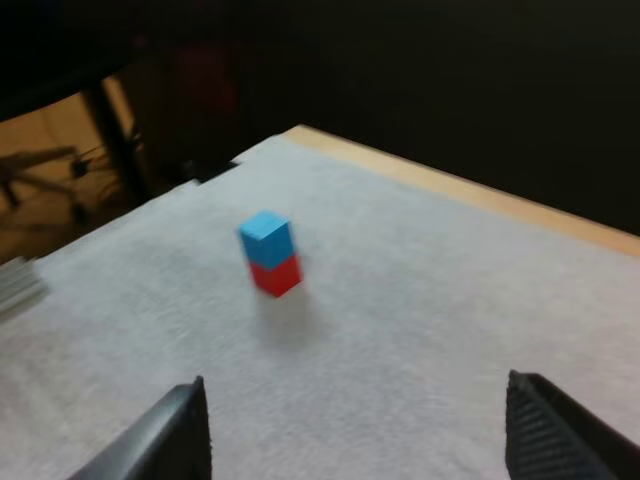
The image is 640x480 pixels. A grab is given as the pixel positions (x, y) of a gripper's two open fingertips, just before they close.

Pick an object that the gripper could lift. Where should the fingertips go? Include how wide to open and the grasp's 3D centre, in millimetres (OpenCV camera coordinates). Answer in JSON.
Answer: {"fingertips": [[226, 257], [309, 236]], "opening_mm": 88, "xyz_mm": [-61, -3, 631]}

